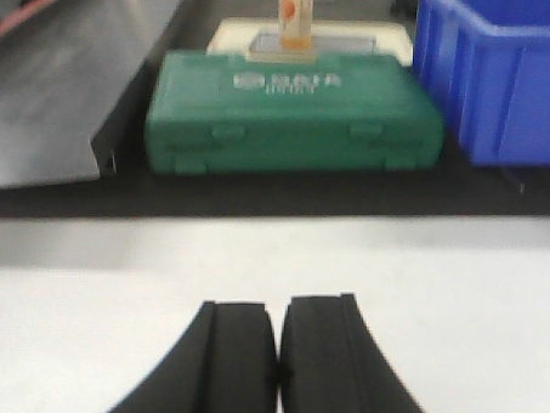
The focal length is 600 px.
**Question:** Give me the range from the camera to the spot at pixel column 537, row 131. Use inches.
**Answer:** Somewhere near 27.4 inches.

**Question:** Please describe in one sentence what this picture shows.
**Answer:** The picture shows two dark gripper fingers above a plain white surface, with a green case, a blue plastic container and a grey metallic object on a dark surface in the background.

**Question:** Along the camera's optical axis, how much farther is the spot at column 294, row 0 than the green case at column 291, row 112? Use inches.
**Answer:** 15.5 inches farther.

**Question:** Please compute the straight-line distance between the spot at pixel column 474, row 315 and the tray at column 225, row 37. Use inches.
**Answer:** It's about 32.4 inches.

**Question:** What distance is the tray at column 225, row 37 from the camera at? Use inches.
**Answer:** Roughly 47.0 inches from the viewpoint.

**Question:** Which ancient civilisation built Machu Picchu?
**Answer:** Machu Picchu was built by the Inca civilisation.

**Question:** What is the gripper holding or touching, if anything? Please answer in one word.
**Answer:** Nothing

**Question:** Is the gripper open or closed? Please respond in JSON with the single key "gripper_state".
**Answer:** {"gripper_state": "closed"}

